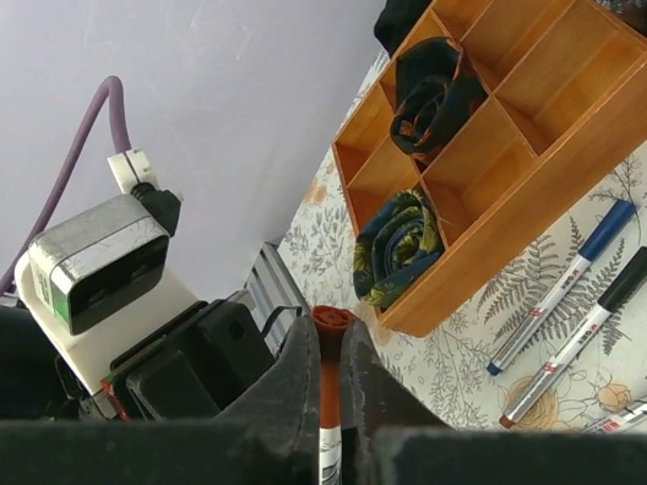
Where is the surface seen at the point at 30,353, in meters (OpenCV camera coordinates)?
(-0.133, 0.050, 0.241)

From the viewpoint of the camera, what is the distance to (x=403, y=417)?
0.079 metres

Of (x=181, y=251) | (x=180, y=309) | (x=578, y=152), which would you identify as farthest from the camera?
(x=181, y=251)

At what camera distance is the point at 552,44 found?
0.369m

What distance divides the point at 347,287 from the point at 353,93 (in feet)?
1.041

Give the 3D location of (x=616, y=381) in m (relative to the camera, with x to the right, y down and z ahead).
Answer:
(0.166, 0.079, 0.292)

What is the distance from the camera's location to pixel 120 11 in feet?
2.054

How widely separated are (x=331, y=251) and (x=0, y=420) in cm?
42.1

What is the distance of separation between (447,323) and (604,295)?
138 millimetres

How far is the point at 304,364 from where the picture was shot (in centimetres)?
10.4

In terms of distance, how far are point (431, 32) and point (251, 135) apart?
0.985 feet

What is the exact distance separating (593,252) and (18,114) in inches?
24.83

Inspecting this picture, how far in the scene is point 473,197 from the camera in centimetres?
43.9

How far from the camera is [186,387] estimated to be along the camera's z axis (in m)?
0.201

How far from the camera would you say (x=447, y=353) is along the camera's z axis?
41.1 cm

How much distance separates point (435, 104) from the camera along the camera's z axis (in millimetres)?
449

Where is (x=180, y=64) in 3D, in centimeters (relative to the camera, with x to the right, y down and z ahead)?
(-17.6, -22.0, 66.9)

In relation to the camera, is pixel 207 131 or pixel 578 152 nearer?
pixel 578 152

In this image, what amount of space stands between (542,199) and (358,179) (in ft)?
0.702

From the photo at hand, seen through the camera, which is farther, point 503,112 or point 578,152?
point 503,112

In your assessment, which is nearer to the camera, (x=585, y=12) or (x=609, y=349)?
(x=609, y=349)

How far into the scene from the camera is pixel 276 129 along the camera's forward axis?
74.2 centimetres

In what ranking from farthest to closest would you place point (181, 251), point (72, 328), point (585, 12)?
point (181, 251) > point (585, 12) > point (72, 328)
